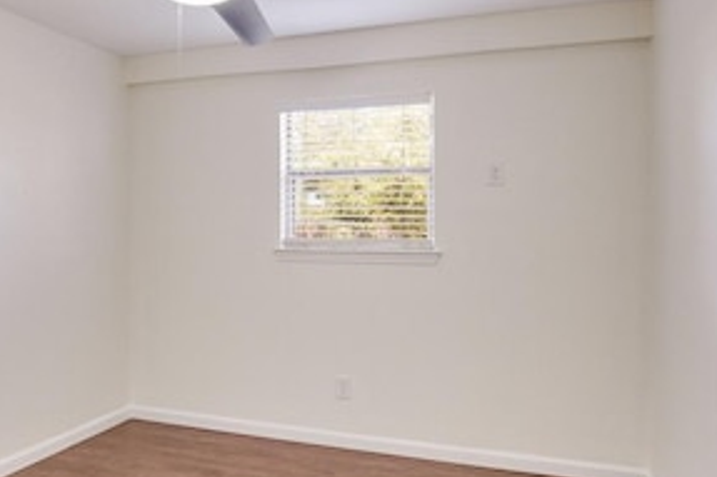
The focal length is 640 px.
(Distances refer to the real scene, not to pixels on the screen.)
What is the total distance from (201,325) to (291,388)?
0.71 meters

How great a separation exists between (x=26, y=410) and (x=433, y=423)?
2241 millimetres

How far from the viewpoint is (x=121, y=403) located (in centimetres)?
402

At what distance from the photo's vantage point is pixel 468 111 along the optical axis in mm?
3665

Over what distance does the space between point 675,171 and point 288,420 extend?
94.6 inches

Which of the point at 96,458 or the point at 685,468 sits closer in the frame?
the point at 685,468

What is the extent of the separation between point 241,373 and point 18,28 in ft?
7.79

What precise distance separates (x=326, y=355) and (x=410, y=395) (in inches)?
20.9

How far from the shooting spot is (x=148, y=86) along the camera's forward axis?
408 centimetres

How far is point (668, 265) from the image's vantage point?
3.02 m

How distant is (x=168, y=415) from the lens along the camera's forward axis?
4046 millimetres

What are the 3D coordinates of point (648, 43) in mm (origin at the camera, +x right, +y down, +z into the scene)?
(1340, -943, 3473)

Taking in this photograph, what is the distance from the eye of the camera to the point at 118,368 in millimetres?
4003

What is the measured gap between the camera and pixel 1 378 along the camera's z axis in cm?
298

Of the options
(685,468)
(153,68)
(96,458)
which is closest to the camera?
(685,468)

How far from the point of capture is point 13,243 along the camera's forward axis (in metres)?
3.07

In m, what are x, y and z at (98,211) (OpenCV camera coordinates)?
(-1.66, -0.17, 3.80)

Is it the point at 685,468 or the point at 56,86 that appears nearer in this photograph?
the point at 685,468

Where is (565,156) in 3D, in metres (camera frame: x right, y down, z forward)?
(1.00, -0.42, 3.57)

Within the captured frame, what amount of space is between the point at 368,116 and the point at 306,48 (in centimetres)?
54

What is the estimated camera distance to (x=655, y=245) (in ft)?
10.8

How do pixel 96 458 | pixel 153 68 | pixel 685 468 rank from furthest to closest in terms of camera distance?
1. pixel 153 68
2. pixel 96 458
3. pixel 685 468

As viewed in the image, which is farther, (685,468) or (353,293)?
(353,293)
